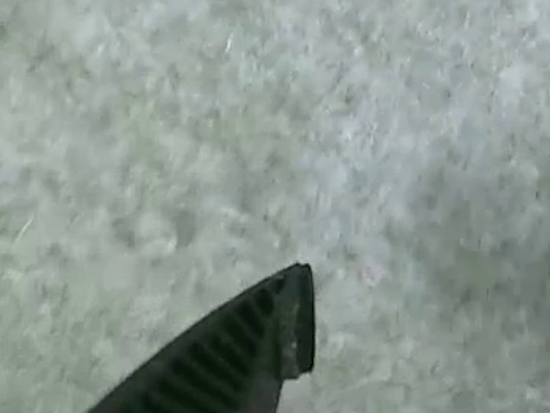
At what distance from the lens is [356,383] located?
0.658ft

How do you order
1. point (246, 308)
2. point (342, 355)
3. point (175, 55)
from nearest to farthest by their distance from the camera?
point (246, 308) < point (175, 55) < point (342, 355)

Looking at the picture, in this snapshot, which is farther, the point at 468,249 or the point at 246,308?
the point at 468,249

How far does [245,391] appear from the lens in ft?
0.34

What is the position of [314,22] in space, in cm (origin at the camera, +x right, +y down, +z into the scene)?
(1.0, -4.5, 17.4)

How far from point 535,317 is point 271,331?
10.7 cm

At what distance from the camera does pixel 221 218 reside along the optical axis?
7.44 inches

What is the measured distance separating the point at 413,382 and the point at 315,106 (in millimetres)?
83

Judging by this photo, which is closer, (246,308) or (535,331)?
(246,308)

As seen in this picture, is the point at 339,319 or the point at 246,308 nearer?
the point at 246,308

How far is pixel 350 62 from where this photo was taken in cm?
17.6

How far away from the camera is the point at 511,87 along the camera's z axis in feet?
0.58

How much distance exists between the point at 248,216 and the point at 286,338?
0.07 meters

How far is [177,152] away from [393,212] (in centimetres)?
5.8

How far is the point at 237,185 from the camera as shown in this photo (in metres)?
0.19

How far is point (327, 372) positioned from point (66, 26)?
0.11m

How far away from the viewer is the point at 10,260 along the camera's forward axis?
0.638 feet

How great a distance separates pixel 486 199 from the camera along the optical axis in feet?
0.60

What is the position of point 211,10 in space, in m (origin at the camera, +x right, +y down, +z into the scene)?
(-0.015, -0.048, 0.174)

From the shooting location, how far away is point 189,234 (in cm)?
19.0

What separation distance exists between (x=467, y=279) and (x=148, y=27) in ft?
0.35

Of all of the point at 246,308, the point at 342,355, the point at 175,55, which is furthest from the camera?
the point at 342,355

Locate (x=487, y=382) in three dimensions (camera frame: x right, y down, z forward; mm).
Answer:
(60, 50, 199)
